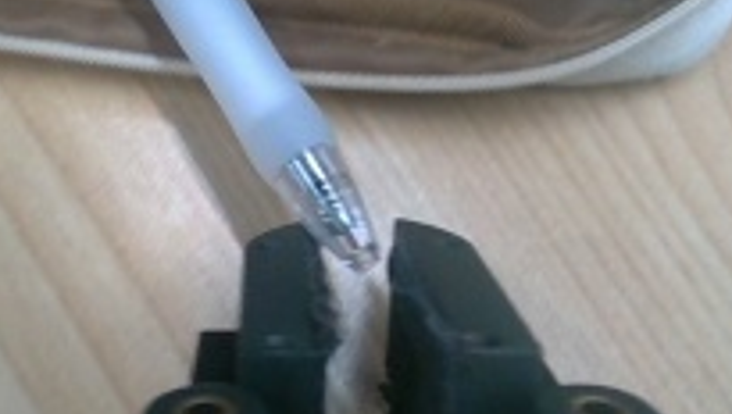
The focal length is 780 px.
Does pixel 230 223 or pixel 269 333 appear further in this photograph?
pixel 230 223

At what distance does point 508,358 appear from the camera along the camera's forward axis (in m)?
0.073

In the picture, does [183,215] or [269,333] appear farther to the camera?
[183,215]

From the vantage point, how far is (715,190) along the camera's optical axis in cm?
13.0

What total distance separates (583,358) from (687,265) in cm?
2.3

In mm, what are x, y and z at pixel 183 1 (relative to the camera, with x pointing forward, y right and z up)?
(99, -24, 26)

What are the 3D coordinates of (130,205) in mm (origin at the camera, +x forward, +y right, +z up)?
(117, -37, 0)

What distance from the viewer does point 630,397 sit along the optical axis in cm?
7.2

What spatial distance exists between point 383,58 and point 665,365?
6.4 cm

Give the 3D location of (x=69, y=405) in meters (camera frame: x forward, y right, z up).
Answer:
(0.104, -0.042, -0.028)

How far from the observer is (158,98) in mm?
125

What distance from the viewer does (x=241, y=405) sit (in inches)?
2.67

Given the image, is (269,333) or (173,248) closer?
(269,333)

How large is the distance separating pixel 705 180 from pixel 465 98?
40 mm

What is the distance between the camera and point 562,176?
0.420 feet

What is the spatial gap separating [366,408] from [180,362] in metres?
0.028

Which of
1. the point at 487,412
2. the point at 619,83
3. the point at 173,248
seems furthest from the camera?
the point at 619,83

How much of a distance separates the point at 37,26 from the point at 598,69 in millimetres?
92

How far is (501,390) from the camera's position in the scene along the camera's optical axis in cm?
7.3

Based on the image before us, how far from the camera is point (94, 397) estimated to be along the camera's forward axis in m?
0.105

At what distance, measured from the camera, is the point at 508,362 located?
0.238 ft

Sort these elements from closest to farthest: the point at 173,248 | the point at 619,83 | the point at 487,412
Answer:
the point at 487,412
the point at 173,248
the point at 619,83
